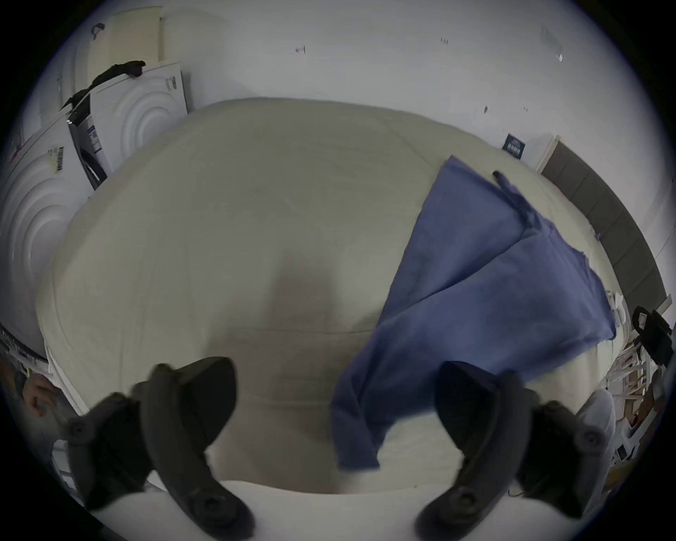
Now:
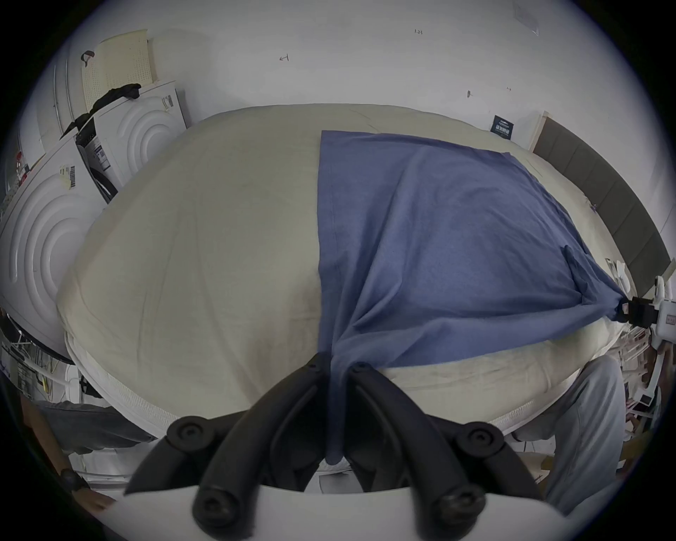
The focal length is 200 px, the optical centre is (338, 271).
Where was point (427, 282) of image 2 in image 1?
[482, 345]
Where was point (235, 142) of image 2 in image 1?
[241, 134]
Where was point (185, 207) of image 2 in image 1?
[176, 214]
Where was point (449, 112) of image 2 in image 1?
[464, 125]
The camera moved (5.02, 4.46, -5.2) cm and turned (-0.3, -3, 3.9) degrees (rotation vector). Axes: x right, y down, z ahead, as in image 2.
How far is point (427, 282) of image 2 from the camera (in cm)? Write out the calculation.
Same point in image 1: (482, 345)
Lens distortion: too large to triangulate
Depth ≈ 18.2 cm
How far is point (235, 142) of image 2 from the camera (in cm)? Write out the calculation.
Same point in image 1: (241, 134)
Lens distortion: too large to triangulate
Depth ≈ 40.1 cm
